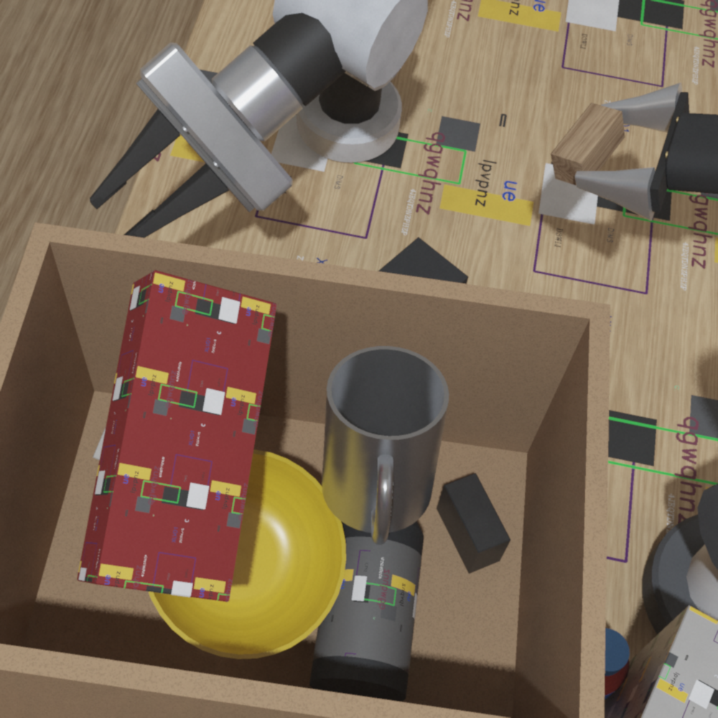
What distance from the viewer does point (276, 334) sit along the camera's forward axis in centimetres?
82.6

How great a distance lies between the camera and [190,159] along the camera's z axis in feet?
3.54

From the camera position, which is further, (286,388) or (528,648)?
(286,388)

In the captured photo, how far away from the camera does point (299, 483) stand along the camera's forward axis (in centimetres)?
79.9

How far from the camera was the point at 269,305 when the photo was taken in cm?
71.2

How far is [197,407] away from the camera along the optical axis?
680 mm

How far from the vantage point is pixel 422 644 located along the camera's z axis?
85.6 centimetres

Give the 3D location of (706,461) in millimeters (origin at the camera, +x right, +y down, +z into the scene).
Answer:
(298, 88, 954)

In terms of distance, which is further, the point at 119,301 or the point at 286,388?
the point at 286,388

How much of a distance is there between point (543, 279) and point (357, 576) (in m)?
0.39

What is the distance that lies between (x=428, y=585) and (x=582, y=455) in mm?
221

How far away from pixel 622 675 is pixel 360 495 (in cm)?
23.1

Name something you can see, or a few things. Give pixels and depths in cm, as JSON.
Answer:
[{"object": "block", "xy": [588, 142], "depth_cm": 79.9}, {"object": "box", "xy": [179, 439], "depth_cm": 67.2}]

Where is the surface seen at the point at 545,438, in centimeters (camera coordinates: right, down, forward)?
(14.5, 6.2, 86.4)

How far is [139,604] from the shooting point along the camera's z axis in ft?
2.81

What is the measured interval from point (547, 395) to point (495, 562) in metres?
0.14

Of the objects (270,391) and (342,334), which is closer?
(342,334)

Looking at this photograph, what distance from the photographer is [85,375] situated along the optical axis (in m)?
0.91
